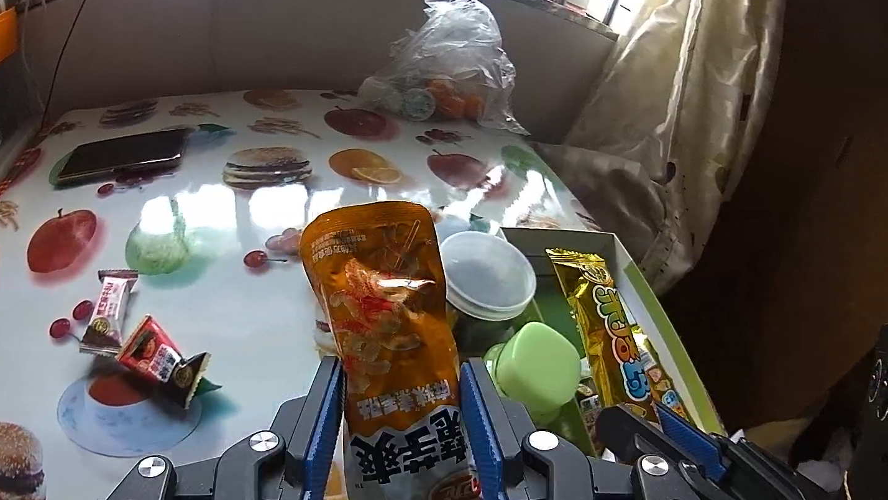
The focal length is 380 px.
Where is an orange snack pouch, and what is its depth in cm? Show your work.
Position in the image: (371, 262)
Edges: (347, 390), (457, 368)
Size in the image = √((457 - 347)² + (390 - 368)²) = 112 px
Real size ≈ 3.5 cm
Distance = focal length × real size / size in the image = 380 × 3.5 / 112 = 11.9 cm
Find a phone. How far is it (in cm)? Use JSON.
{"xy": [151, 150], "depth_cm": 34.4}
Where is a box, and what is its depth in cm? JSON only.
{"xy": [534, 242], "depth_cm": 33.3}
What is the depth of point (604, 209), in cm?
63.7
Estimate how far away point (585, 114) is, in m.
0.677
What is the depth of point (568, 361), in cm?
20.4
